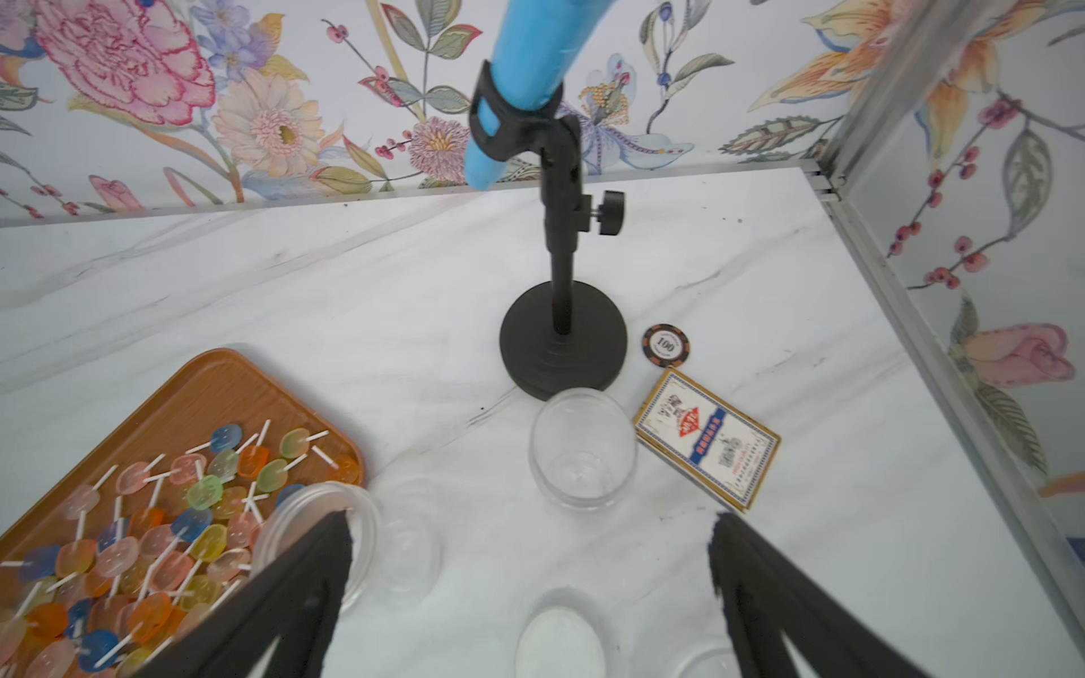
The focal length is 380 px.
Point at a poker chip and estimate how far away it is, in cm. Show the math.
Pixel: (664, 342)
Endpoints: (642, 345), (689, 345)
Span in the image = 689 − 642 = 47 px
True span ≈ 4.0 cm
Depth = focal length × true span / span in the image = 380 × 4.0 / 47 = 32.3 cm
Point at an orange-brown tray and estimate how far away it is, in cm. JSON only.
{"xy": [220, 391], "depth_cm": 33.9}
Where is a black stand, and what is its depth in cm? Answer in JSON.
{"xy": [563, 328], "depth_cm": 31.2}
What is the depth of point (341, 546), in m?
0.09
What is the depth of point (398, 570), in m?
0.26
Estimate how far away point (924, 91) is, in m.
0.37
